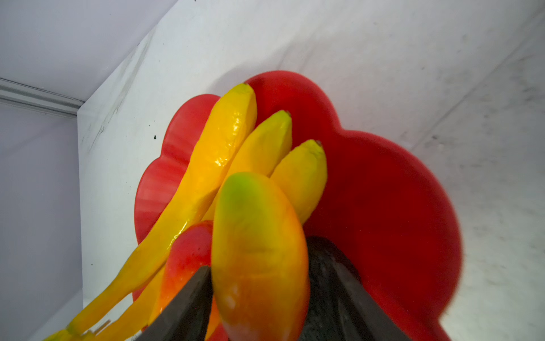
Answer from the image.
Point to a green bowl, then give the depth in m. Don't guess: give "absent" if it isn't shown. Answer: absent
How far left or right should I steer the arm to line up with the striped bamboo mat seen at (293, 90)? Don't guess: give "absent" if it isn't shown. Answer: absent
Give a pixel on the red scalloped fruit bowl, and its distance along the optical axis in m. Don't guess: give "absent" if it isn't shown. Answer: (383, 206), 0.101 m
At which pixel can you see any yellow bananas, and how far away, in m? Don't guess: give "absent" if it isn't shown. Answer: (217, 153), 0.137 m
